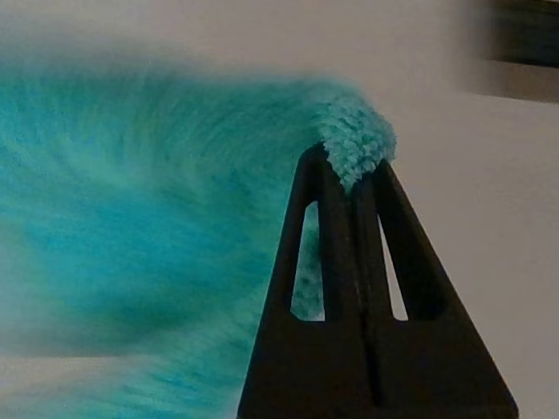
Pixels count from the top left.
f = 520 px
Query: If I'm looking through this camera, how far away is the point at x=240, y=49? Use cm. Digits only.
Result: 41
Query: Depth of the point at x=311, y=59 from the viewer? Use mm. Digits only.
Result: 415
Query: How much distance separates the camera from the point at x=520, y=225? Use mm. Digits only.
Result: 354
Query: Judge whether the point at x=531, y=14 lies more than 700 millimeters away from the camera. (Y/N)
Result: N
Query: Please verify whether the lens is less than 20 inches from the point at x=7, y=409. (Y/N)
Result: Y
